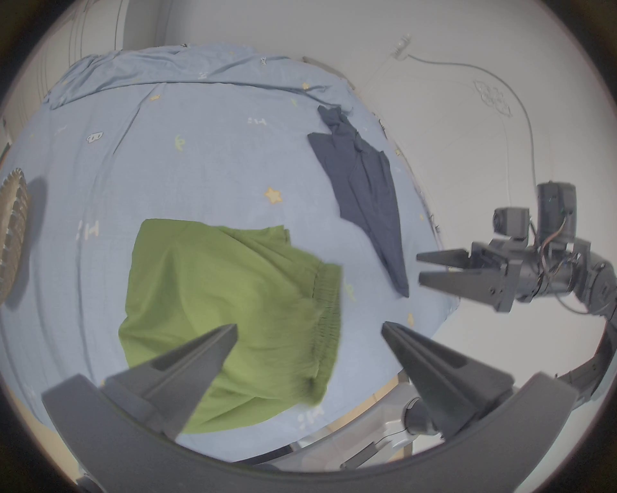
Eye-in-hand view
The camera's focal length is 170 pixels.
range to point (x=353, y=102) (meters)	0.752
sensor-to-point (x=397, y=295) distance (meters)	0.375
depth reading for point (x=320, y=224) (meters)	0.335
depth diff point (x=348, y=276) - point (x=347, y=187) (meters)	-0.080
